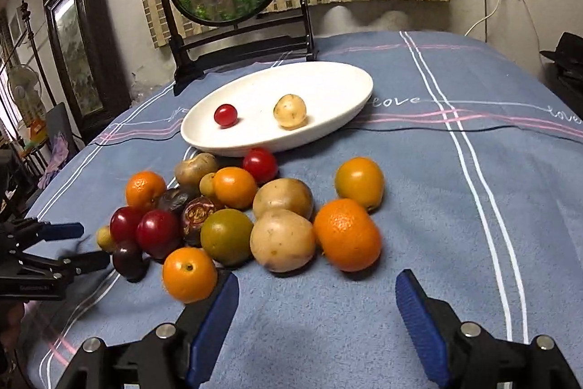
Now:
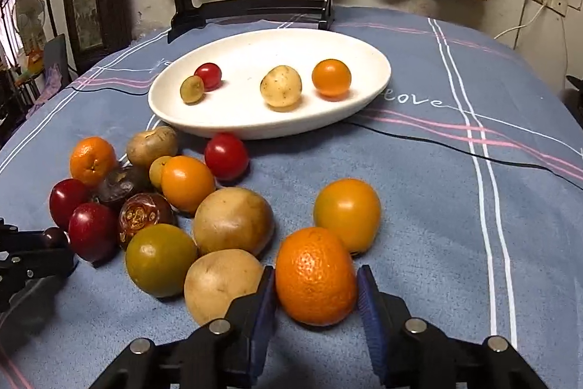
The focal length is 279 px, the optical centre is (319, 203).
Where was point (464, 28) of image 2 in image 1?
[434, 33]
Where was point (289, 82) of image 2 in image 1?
[296, 105]
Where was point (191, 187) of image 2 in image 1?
[239, 188]
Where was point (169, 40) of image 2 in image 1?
[176, 93]
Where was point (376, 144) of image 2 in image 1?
[371, 139]
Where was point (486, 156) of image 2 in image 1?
[461, 129]
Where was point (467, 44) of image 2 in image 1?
[436, 46]
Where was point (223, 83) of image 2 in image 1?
[239, 120]
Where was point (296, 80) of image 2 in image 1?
[301, 104]
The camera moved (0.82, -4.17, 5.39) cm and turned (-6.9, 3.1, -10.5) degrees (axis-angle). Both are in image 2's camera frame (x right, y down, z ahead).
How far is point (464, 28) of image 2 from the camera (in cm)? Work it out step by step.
Match in image 1: (434, 33)
Lens distortion: too large to triangulate
Depth: about 49.2 cm
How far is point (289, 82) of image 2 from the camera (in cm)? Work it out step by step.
Match in image 1: (296, 105)
Lens distortion: too large to triangulate
Depth: about 22.0 cm
